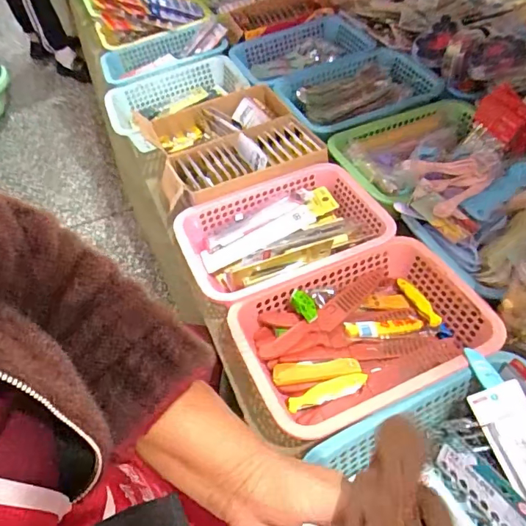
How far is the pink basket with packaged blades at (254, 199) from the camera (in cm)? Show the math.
Endpoints: (188, 267), (370, 195)
Real span ≈ 31.6 cm
Apparent span = √((370 - 188)² + (267 - 195)²) = 196 px
Focal length ≈ 470 px
Depth = focal length × real span / apparent span = 470 × 31.6 / 196 = 75.8 cm
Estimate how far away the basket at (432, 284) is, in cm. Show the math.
Endpoints: (263, 404), (480, 295)
Real span ≈ 32.0 cm
Apparent span = √((480 - 263)² + (404 - 295)²) = 243 px
Depth = focal length × real span / apparent span = 470 × 32.0 / 243 = 61.9 cm
